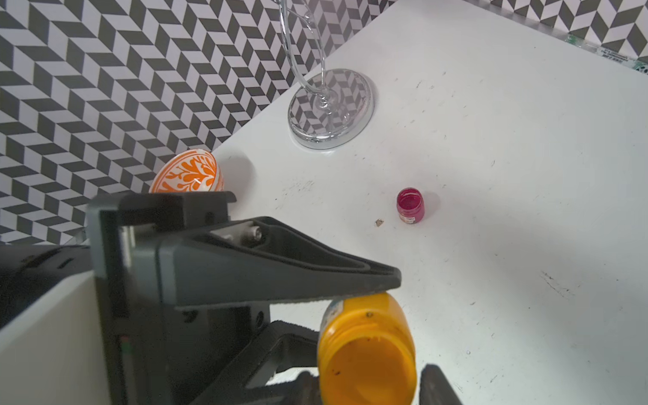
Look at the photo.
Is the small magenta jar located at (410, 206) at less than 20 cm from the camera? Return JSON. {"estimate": false}
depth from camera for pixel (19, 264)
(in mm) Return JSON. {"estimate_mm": 120}
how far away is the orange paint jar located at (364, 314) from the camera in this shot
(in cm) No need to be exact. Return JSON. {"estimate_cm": 9}
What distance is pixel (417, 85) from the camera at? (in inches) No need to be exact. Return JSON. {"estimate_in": 18}
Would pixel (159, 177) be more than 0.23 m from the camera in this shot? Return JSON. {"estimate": true}
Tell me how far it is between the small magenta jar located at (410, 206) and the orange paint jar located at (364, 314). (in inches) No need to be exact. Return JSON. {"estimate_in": 11}
